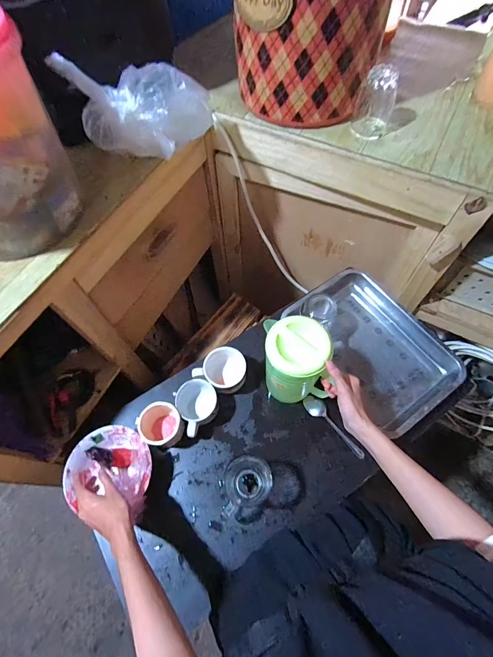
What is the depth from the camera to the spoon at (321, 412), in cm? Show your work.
Edge pixels: (305, 398), (364, 457)
Actual size parallel to the image plane ~ 17.0 cm
Size in the image = sqrt((364 - 305)**2 + (457 - 398)**2) = 83 px
Focal length ~ 330 px
Depth = focal length * actual size / size in the image = 330 * 17.0 / 83 = 67.6 cm
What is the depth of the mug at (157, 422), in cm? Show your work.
Edge pixels: (136, 424), (184, 424)
Actual size parallel to the image plane ~ 9.2 cm
Size in the image = 184 - 136 = 48 px
Depth = focal length * actual size / size in the image = 330 * 9.2 / 48 = 63.2 cm
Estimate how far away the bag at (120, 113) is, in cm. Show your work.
Edge pixels: (56, 74), (204, 88)
Actual size parallel to the image plane ~ 24.7 cm
Size in the image = sqrt((204 - 56)**2 + (88 - 74)**2) = 149 px
Depth = focal length * actual size / size in the image = 330 * 24.7 / 149 = 54.7 cm
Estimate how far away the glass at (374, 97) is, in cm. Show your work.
Edge pixels: (388, 64), (363, 139)
Actual size parallel to the image plane ~ 14.6 cm
Size in the image = sqrt((388 - 363)**2 + (139 - 64)**2) = 79 px
Depth = focal length * actual size / size in the image = 330 * 14.6 / 79 = 61.0 cm
